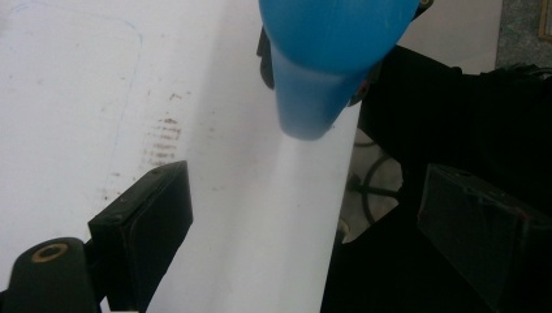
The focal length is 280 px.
Tell me the distance between the spot at pixel <42, 43> and the spot at pixel <206, 181>.
A. 28.1cm B. 95.0cm C. 63.3cm D. 42.2cm
A. 28.1cm
Is the spot at pixel <206, 181> at less than 20cm from the camera?
A. Yes B. No
B. No
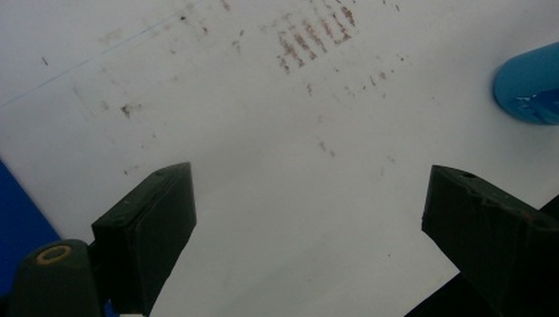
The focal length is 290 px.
Tell me the distance between the spot at pixel <425, 284> and the spot at pixel <367, 153>.
A. 3.0cm B. 12.6cm C. 6.1cm D. 26.1cm
B. 12.6cm
Is the spot at pixel <365, 152> at less than 47cm from the camera?
A. Yes B. No
A. Yes
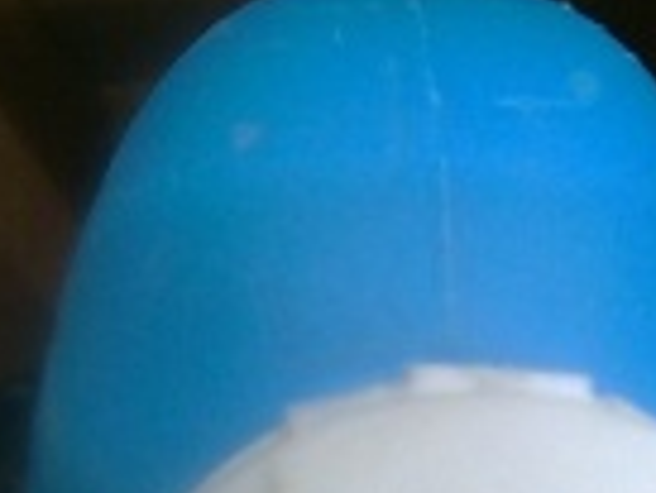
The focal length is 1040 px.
Tell me the distance between the spot at pixel <179, 236> and the spot at pixel <538, 136>.
2.5cm
Is the spot at pixel <538, 136> at less than 13cm from the camera?
A. Yes B. No
A. Yes
